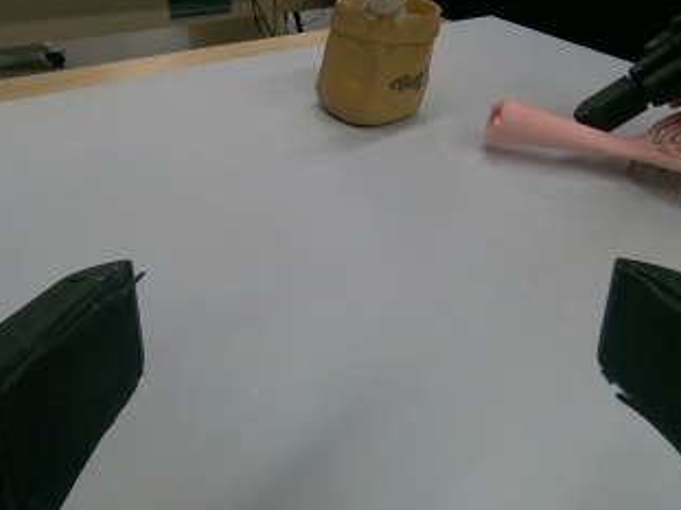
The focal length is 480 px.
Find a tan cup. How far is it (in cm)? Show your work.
Position in the image: (373, 79)
Endpoints: (326, 47), (427, 69)
Size in the image = √((427 - 326)² + (69 - 47)²) = 103 px
Real size ≈ 7.3 cm
Distance = focal length · real size / size in the image = 480 · 7.3 / 103 = 34.0 cm
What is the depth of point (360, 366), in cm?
18.7
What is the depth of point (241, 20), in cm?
161.8
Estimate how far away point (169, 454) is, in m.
0.15
